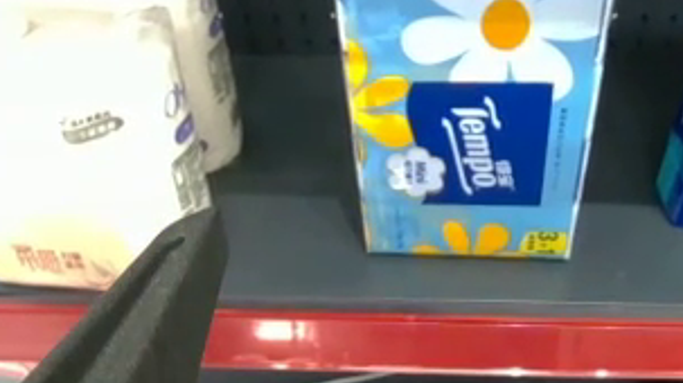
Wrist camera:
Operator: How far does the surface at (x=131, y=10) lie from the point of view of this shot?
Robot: 43.7 centimetres
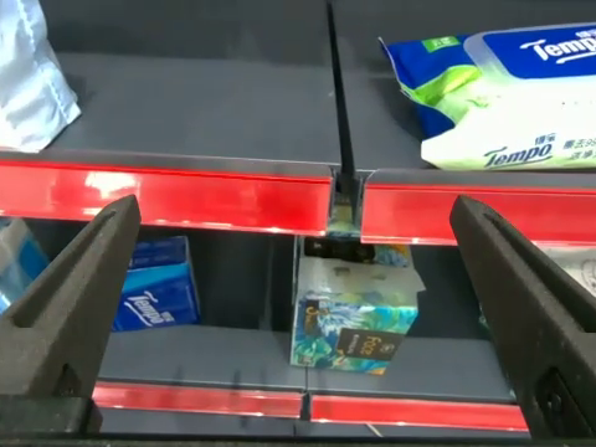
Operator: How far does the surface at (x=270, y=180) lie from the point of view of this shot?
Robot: 25.6 centimetres
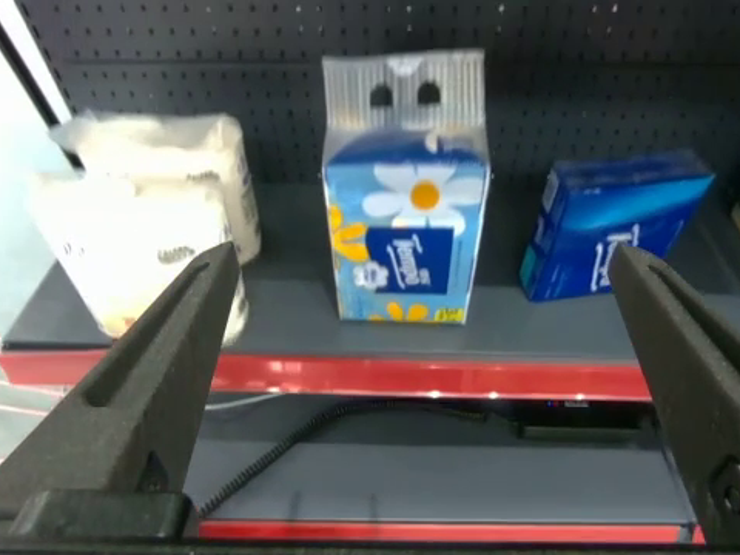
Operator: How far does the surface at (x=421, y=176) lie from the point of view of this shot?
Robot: 40.4 centimetres
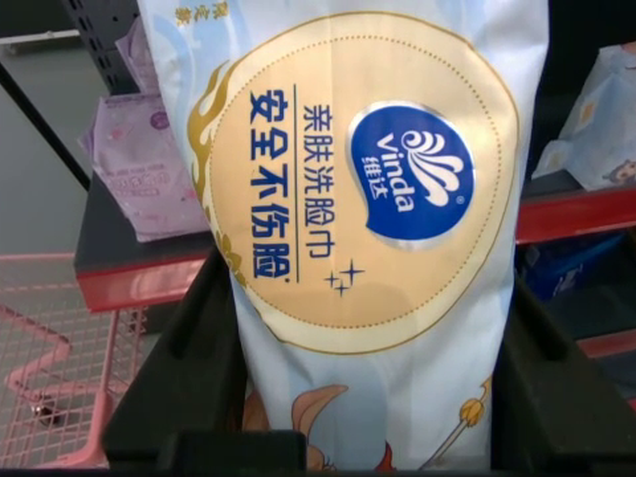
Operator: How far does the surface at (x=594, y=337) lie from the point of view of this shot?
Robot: 74.5 centimetres
